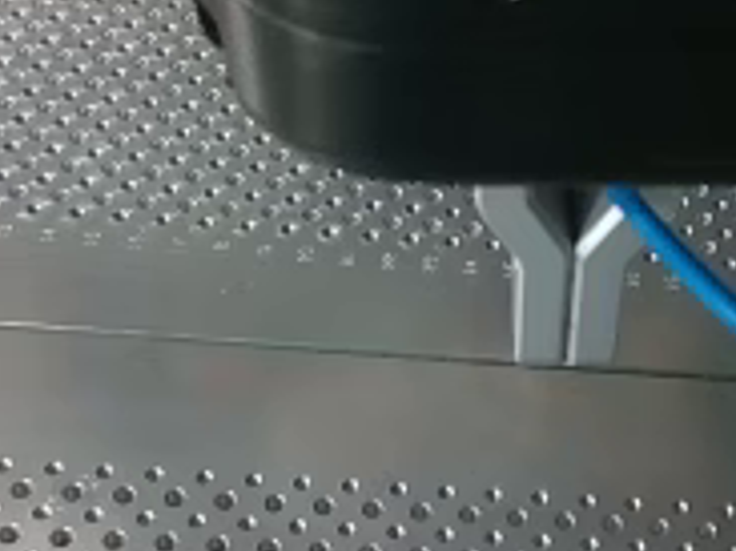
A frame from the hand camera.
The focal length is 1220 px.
Are the camera and point column 444, row 307 separated by more than 50in? -> nope
As seen in the photo, which lies farther from the camera: point column 311, row 359 or point column 203, row 82? Tell me briefly. -> Point column 203, row 82, I'd say.
Depth to point column 585, row 448, please. Answer in inches. Answer in a sentence. -> It's 20.7in away.
Tell me which of point column 66, row 544 and point column 223, row 102 is more distant from the lens. Answer in a sentence. -> Point column 223, row 102 is the more distant one.
How far back from the lens is point column 18, row 508 (inches)? Tell me briefly. -> Maybe 19.6in.
need distance point column 311, row 359 to point column 18, row 508
Answer in inches. Tell me briefly. -> 5.3in
